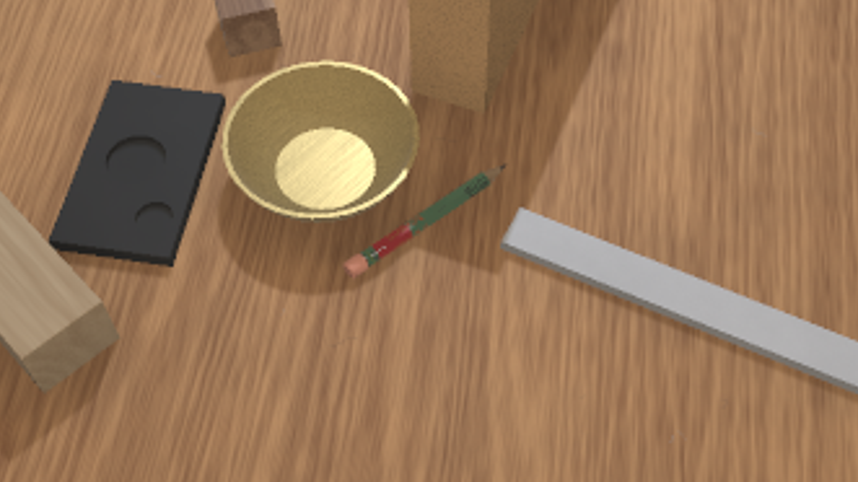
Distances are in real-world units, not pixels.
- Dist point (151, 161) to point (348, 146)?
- 11.9 cm
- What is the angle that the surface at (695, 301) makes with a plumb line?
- 89 deg
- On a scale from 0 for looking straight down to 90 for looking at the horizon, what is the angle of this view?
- 33 deg
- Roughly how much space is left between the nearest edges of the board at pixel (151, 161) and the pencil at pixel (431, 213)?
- 9.8 cm
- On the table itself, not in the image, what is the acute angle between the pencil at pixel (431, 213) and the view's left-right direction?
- 39 deg
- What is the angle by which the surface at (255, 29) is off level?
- 90 deg
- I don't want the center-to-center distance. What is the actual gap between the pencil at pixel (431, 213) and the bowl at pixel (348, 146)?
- 1.8 cm
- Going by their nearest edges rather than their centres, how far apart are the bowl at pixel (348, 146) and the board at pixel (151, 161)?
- 2.5 cm
